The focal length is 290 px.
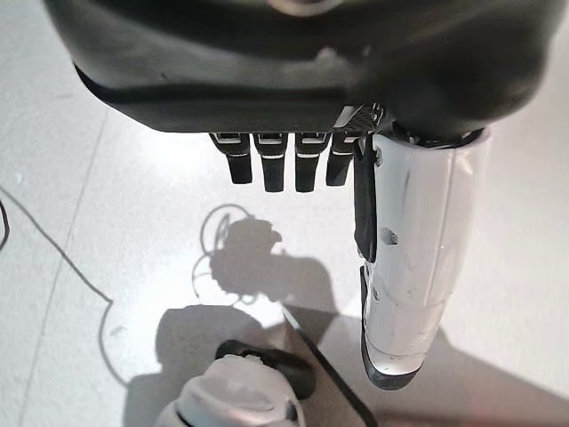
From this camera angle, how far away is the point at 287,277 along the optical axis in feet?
1.691

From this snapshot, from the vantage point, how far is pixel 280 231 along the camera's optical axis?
0.528 meters

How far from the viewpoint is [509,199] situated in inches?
23.57

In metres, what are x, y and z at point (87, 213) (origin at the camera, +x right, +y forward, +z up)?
(-0.342, 0.481, -0.007)

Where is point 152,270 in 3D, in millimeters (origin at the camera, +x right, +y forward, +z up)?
(-232, 478, -102)

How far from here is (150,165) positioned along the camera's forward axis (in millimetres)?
510

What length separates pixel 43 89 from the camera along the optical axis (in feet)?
1.698

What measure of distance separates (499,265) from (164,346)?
629mm

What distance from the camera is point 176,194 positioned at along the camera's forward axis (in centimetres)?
50.7

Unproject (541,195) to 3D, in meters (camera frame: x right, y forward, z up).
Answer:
(0.531, 0.613, 0.029)

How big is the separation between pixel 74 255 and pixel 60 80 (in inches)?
12.76

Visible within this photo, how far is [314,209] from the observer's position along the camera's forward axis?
544mm

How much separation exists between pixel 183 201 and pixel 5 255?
11.08 inches

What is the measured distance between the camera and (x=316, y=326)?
19.98 inches

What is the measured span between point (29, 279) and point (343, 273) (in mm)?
512

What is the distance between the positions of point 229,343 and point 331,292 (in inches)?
7.58

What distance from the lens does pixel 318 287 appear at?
1.711 ft

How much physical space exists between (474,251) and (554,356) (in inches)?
9.57
